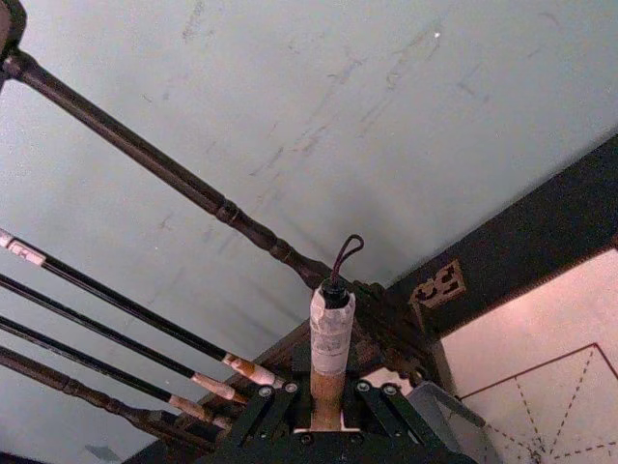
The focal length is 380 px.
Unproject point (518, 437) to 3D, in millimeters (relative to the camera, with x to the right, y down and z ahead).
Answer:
(125, 121, 222)

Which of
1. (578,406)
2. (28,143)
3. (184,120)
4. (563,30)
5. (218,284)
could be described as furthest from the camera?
(218,284)

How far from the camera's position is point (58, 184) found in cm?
35.5

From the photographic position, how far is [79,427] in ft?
2.24

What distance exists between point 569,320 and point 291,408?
0.20 metres

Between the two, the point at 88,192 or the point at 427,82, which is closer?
the point at 427,82

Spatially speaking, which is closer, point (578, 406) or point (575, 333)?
point (578, 406)

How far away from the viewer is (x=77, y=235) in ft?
1.29

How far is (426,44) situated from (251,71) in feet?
0.41

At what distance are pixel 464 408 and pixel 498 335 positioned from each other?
2.56 inches

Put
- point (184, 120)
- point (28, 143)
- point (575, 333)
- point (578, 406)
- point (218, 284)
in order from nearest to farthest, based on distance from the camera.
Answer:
point (578, 406)
point (575, 333)
point (184, 120)
point (28, 143)
point (218, 284)

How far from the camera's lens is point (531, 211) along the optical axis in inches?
12.22

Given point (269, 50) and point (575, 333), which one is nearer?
point (575, 333)

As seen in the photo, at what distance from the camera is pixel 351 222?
36.4 centimetres

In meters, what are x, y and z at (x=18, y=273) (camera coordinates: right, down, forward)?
(-0.334, 0.047, 0.436)

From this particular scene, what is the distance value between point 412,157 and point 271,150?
0.12 m

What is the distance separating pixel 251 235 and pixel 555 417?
20.2 cm

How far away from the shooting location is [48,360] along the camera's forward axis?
21.63 inches

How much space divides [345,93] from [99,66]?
7.36 inches

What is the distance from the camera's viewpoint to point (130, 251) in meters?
0.40

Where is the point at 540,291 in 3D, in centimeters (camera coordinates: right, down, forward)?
(16.2, 4.1, 26.1)

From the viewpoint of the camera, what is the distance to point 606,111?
285 mm

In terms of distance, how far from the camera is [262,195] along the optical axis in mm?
350
